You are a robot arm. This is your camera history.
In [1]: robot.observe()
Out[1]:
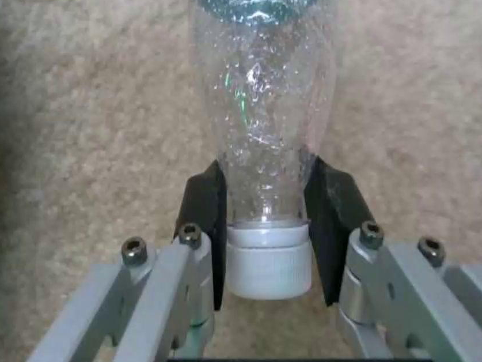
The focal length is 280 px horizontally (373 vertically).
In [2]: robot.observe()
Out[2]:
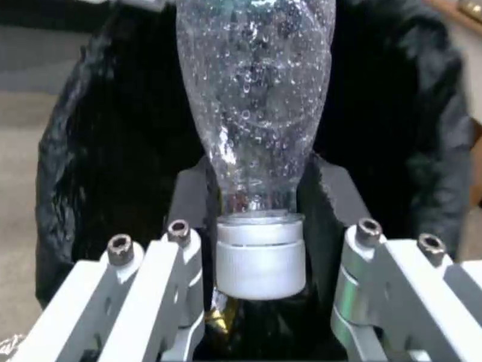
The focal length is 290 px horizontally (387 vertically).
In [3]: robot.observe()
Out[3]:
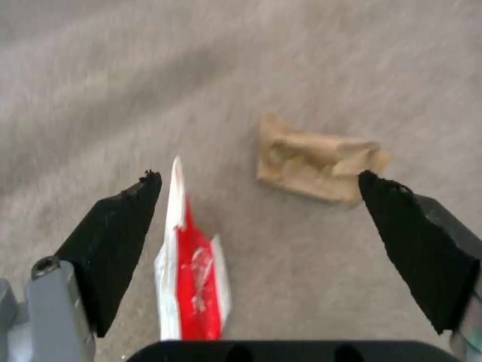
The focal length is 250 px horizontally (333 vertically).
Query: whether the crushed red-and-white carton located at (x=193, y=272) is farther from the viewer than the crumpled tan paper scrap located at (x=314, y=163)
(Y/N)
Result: N
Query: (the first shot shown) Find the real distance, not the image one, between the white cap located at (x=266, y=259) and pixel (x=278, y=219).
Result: It comes to 0.5 inches.
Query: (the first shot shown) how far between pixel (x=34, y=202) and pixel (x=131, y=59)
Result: Around 3.2 inches, point to point.
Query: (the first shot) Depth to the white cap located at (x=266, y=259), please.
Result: It's roughly 4.0 inches from the lens.
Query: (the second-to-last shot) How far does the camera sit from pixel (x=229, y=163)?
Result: It's about 4.2 inches away.
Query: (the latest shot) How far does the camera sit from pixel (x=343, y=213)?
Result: 13.2 inches.
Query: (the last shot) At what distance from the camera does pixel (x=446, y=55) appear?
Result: That's 19.1 inches.
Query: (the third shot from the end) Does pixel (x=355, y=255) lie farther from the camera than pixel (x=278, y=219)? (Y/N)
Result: N
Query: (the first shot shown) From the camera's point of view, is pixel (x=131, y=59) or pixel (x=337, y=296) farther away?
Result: I think pixel (x=131, y=59).
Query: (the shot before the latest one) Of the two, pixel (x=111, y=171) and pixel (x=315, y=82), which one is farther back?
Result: Pixel (x=111, y=171), I'd say.
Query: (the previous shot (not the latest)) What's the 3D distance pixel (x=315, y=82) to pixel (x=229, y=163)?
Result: Somewhere around 1.5 inches.
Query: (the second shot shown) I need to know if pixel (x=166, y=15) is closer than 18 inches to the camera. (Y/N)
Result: Y
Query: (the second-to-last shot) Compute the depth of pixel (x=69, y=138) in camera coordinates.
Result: The camera is 8.1 inches from pixel (x=69, y=138).
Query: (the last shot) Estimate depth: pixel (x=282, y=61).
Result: 17.8 inches or so.
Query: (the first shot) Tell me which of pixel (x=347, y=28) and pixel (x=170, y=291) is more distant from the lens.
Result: Farther: pixel (x=347, y=28)
